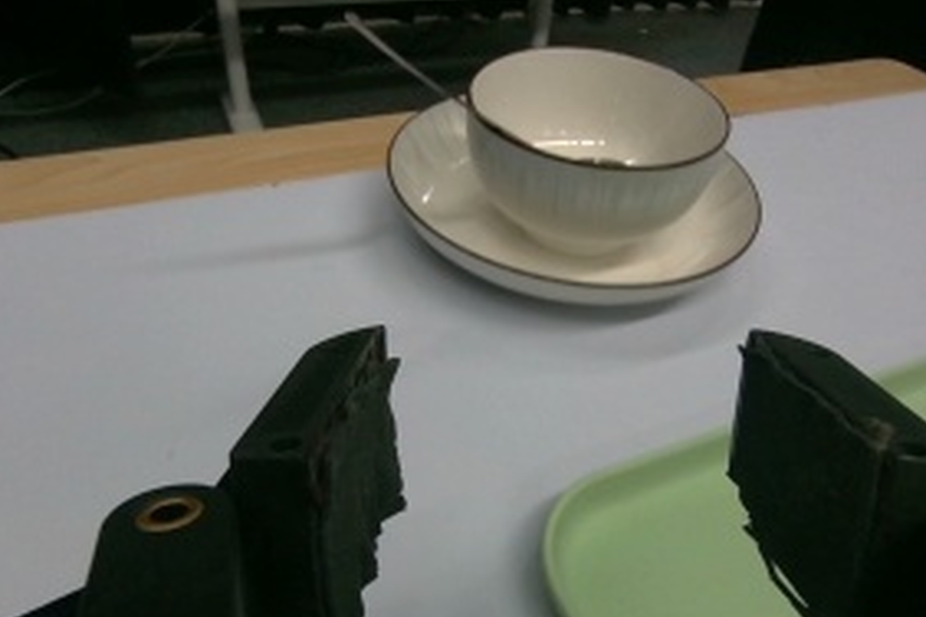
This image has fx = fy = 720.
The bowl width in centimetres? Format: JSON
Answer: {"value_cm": 10.1}
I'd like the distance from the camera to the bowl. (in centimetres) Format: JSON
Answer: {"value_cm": 35.7}
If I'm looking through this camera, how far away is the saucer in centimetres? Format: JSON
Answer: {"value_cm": 33.9}
